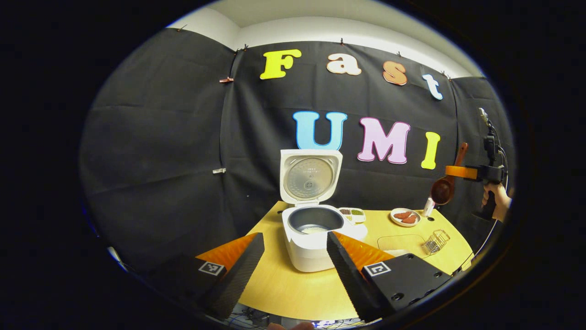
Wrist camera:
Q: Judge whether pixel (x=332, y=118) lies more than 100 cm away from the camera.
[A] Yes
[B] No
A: B
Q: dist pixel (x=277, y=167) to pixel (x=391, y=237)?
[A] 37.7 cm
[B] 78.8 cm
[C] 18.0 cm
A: B
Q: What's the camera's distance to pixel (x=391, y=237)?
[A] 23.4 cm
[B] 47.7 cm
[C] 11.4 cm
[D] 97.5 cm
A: B
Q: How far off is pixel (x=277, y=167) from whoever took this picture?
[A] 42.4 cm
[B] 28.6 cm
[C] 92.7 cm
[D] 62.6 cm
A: C
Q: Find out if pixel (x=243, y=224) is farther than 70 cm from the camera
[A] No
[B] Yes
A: B
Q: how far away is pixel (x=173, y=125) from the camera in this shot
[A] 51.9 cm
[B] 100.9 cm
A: A
